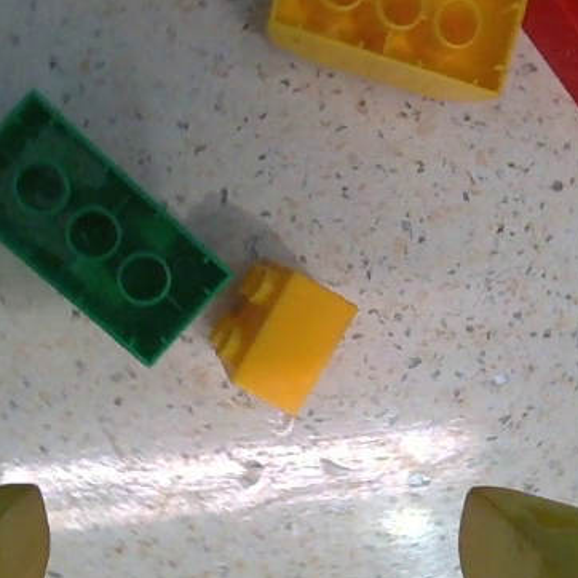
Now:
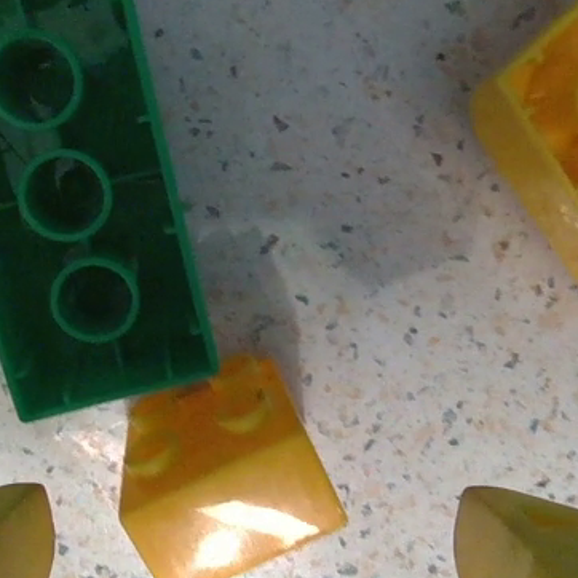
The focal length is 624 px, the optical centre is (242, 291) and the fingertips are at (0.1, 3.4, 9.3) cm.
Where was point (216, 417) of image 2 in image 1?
[249, 299]
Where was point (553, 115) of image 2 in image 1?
[321, 17]
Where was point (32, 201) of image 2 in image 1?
[79, 247]
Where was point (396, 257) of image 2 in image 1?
[303, 153]
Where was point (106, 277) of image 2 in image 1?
[142, 262]
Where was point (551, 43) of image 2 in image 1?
out of view
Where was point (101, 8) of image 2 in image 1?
[49, 131]
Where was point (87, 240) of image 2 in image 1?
[118, 250]
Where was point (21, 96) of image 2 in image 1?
[39, 202]
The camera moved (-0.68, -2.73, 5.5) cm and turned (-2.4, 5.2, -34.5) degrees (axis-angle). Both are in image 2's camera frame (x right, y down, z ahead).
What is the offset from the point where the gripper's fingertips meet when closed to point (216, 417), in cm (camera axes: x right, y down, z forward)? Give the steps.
Same point in image 1: (249, 299)
Lens distortion: small
With the camera's turn undone = (249, 299) rotated by (2.4, -5.2, 34.5) degrees = (197, 260)
Shift in y = 260 - 417 = -157 px
Pixels from centre = 260 - 291 = -31 px
Depth = (focal length · move down - pixels from centre · move ahead) / shift = (624 · (-2.73) - (-31) · 5.5) / (-157) = (-1703.52 - (-170.5)) / (-157) = -1533.02 / (-157) = 9.8 cm
Right of the camera = (x - centre x) · depth / focal length = (216 - 242) · 9.8 / 624 = -0.4 cm
Down from the camera = (y - centre y) · depth / focal length = (417 - 291) · 9.8 / 624 = 2.0 cm
From the fingertips = (right, down, depth) - fingertips = (-0.4, 2.0, 9.8) - (0.1, 3.4, 9.3) = (-0.5, -1.4, 0.5) cm
Is that point where the fingertips would close? maybe
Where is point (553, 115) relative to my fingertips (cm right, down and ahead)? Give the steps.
Same point in image 1: (321, 17)
Lens distortion: small
With the camera's turn undone = (321, 17) rotated by (2.4, -5.2, 34.5) degrees = (416, 69)
Shift in x = 416 - 553 = -137 px
Pixels from centre = 416 - 242 = 174 px
Depth = (focal length · move right - pixels from centre · move ahead) / shift = (624 · (-0.68) - 174 · 5.5) / (-137) = (-424.32 - 957) / (-137) = -1381.32 / (-137) = 10.1 cm
Right of the camera = (x - centre x) · depth / focal length = (553 - 242) · 10.1 / 624 = 5.0 cm
Down from the camera = (y - centre y) · depth / focal length = (115 - 291) · 10.1 / 624 = -2.8 cm
From the fingertips = (right, down, depth) - fingertips = (5.0, -2.8, 10.1) - (0.1, 3.4, 9.3) = (4.9, -6.2, 0.8) cm
Is that point where the fingertips would close? no
